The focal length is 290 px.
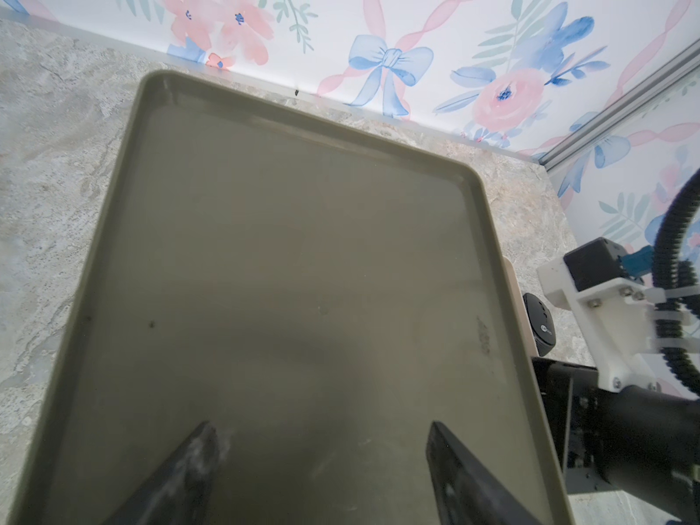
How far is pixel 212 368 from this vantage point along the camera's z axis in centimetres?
10.2

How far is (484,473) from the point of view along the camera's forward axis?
0.242 feet

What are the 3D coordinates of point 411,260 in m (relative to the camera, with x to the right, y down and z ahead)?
(0.031, -0.001, 0.160)

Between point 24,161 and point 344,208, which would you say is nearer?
point 344,208

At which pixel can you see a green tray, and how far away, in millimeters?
(295,272), 129 millimeters

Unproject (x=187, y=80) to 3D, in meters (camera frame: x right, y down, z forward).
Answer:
(-0.077, -0.080, 0.132)

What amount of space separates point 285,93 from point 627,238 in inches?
27.96

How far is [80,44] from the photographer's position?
33.6cm

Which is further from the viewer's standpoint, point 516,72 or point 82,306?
point 516,72

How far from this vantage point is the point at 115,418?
0.277ft

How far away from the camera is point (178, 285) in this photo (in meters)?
0.106

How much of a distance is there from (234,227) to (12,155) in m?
0.328

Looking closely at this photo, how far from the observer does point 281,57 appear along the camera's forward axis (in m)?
0.448

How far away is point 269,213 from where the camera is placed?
0.438ft

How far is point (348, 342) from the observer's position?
0.129 metres

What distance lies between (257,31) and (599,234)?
76.0 cm

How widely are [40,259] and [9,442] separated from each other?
5.51 inches

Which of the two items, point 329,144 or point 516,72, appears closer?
point 329,144
